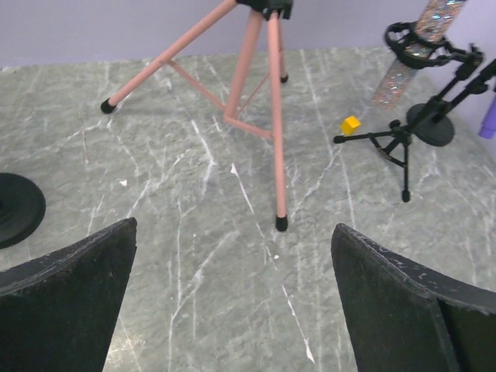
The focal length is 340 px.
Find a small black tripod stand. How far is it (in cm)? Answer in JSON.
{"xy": [477, 87], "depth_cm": 63.3}
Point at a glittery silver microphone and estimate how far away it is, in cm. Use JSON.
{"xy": [386, 98], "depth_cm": 53.9}
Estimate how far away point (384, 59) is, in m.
0.85
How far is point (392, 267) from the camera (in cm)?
9.2
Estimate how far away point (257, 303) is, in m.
0.47
